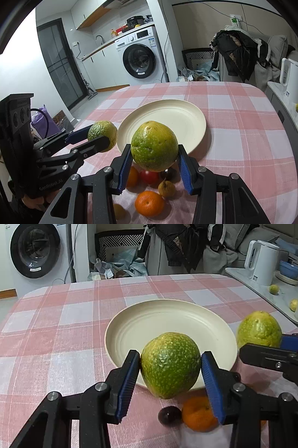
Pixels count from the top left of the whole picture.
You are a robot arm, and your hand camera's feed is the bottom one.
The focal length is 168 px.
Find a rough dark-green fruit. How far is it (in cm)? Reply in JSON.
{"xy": [170, 365], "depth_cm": 11.1}
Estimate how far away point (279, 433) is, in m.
0.044
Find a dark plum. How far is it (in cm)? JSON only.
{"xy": [169, 415], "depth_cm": 15.0}
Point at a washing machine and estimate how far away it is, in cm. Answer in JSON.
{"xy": [38, 241], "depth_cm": 103.8}
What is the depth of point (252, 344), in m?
0.135
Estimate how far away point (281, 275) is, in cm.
92.8
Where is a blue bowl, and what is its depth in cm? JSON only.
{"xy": [289, 269], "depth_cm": 89.7}
